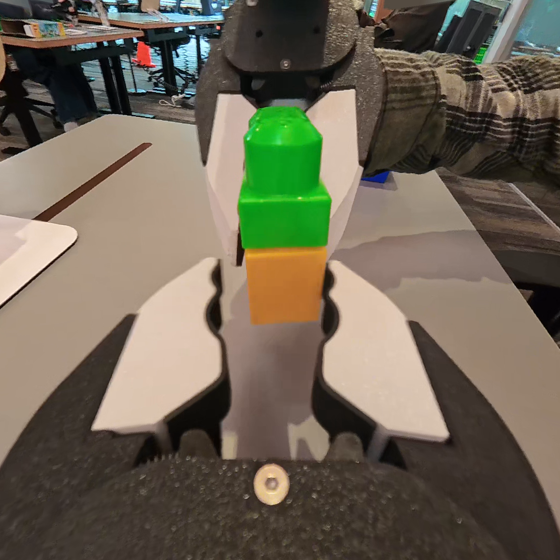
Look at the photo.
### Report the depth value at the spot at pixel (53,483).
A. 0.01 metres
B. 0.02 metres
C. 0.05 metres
C

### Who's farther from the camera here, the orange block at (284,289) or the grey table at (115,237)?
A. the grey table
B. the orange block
A

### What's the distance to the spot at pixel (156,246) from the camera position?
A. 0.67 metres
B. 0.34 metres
B

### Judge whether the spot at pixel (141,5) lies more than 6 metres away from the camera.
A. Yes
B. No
B

